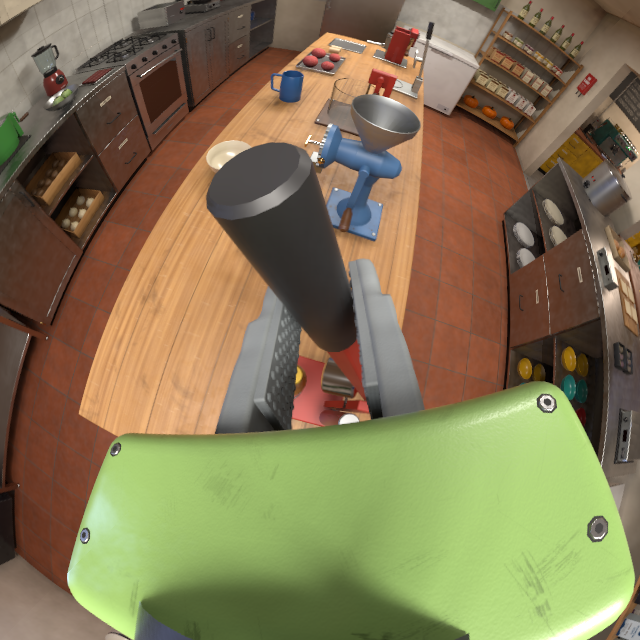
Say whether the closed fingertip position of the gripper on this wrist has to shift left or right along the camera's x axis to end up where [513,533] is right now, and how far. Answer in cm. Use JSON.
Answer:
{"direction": "right", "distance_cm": 2.4}

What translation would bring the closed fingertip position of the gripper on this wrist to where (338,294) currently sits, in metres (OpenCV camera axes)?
(0.004, 0.015, -0.052)

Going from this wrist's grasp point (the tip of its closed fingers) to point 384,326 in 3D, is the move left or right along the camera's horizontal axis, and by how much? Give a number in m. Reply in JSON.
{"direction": "right", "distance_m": 0.017}

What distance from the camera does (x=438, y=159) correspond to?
2.269 meters

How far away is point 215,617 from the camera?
2.3cm

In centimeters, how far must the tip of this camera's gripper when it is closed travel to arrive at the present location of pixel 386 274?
62.3

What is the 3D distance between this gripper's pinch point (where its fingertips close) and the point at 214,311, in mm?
549

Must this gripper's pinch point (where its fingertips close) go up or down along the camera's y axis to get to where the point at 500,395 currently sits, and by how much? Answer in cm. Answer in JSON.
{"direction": "down", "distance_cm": 3.8}

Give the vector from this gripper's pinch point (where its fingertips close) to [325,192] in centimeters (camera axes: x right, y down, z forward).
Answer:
(1.4, -35.4, 63.9)

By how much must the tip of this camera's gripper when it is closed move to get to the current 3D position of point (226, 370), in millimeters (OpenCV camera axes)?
(-210, 136, 456)

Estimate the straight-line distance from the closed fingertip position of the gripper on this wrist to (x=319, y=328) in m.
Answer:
0.045

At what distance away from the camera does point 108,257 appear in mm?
1502

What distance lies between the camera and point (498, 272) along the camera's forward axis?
1.981 meters

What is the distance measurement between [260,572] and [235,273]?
26.97 inches

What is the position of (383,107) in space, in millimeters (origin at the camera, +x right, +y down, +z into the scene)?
(137, -459, 483)

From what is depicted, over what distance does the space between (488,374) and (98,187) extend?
3.124 m

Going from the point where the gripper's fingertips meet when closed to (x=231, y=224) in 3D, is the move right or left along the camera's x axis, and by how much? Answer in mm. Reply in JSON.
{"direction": "left", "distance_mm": 21}

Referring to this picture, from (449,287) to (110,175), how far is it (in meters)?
2.483

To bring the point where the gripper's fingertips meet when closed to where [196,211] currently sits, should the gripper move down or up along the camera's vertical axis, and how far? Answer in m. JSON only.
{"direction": "up", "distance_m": 0.278}

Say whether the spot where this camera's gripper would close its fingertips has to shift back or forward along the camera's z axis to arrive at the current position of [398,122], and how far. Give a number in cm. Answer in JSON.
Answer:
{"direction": "forward", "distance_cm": 34.9}
